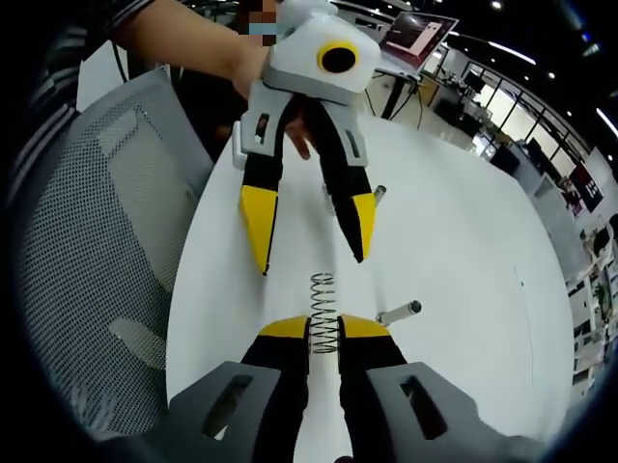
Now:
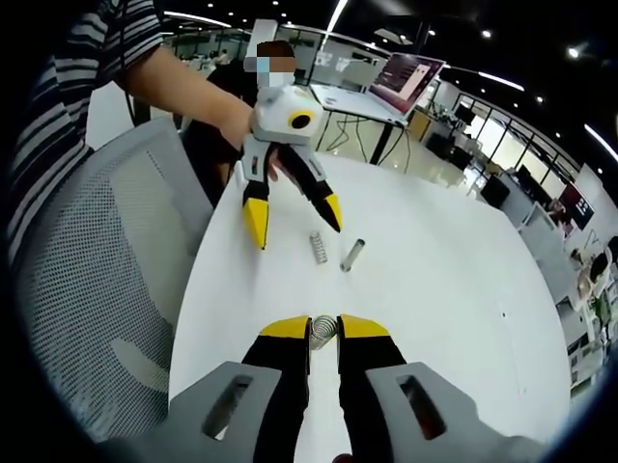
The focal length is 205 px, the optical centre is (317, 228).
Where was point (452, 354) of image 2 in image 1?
[477, 321]
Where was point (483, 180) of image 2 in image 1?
[492, 149]
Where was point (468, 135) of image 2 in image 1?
[478, 103]
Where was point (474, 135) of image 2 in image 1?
[484, 104]
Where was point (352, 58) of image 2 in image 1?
[356, 23]
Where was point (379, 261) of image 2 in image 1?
[399, 214]
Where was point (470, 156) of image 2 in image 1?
[480, 124]
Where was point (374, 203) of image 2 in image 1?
[389, 154]
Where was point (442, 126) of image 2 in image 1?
[451, 92]
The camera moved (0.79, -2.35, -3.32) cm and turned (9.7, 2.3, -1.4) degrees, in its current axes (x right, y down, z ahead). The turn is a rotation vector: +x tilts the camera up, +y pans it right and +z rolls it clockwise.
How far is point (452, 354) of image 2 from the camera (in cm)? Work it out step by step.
In image 1: (477, 321)
Lens distortion: too large to triangulate
Depth ≈ 21.3 cm
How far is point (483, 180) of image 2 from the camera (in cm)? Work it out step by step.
In image 1: (492, 149)
Lens distortion: too large to triangulate
Depth ≈ 358.0 cm
